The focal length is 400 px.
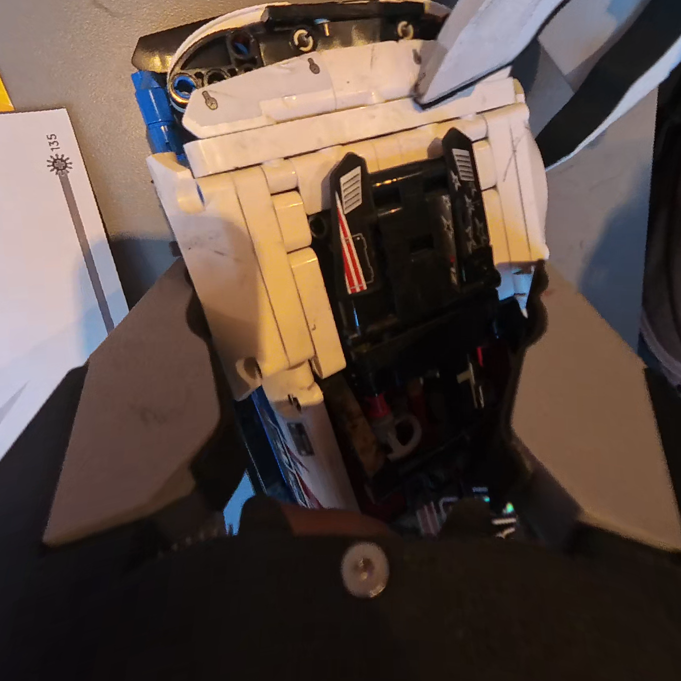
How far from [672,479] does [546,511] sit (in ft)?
0.07

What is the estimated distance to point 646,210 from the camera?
0.720 feet

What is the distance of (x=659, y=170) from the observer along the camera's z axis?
1.078 ft

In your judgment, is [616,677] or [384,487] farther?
[384,487]

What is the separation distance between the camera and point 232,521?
187 mm

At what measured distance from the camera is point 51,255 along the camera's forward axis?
5.08 inches

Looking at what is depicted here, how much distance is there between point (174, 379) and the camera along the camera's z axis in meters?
0.09

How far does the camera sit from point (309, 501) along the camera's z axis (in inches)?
5.54

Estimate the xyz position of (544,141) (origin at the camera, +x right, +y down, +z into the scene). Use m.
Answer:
(0.081, -0.078, 0.143)

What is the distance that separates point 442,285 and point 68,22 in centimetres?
13.7

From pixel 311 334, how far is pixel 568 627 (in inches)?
3.21

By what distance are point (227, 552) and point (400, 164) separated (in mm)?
95

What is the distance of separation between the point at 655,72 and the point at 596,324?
0.10 metres

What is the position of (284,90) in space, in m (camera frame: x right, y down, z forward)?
(-0.014, -0.063, 0.094)

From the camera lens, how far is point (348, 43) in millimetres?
102

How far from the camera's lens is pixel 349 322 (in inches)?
4.48

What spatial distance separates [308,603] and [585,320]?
0.08 m

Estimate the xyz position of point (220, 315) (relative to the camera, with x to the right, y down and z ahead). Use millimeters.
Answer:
(-31, -7, 108)

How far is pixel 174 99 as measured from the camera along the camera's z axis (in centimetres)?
9.6

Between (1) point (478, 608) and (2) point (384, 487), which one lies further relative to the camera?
(2) point (384, 487)

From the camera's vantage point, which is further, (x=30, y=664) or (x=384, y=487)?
(x=384, y=487)
